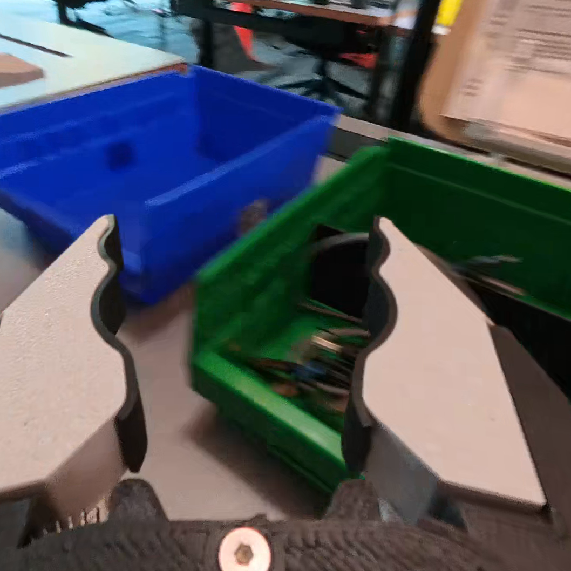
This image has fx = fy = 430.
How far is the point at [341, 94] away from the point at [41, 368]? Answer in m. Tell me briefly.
The point at [341, 94] and the point at [41, 368] sit about 3.331 m from each other.
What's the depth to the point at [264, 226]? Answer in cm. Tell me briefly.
Seen from the camera, the point at [264, 226] lies at a depth of 27.3 cm.
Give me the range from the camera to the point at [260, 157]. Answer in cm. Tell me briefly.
Seen from the camera, the point at [260, 157] lies at a depth of 36.1 cm.
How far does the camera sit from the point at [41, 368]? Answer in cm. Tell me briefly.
The point at [41, 368] appears at a camera distance of 7.5 cm.
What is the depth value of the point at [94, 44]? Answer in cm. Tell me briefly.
The distance from the camera to the point at [94, 44] is 84.8 cm.
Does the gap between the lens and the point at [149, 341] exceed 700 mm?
no
